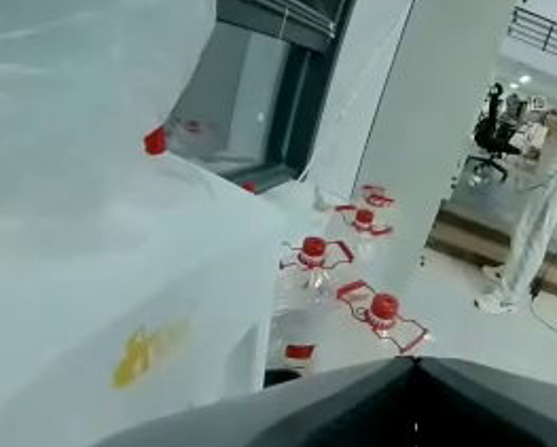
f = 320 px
From where the picture was taken, pixel (289,354) is about 884mm away.
Looking through the camera, pixel (170,335) is about 181mm away.
Of pixel (378,62) and pixel (246,253), the more distant from the viewpoint is pixel (378,62).
The scene depth at pixel (166,276) is 172mm.
The z-distance from the camera to pixel (450,28) is 1002mm.
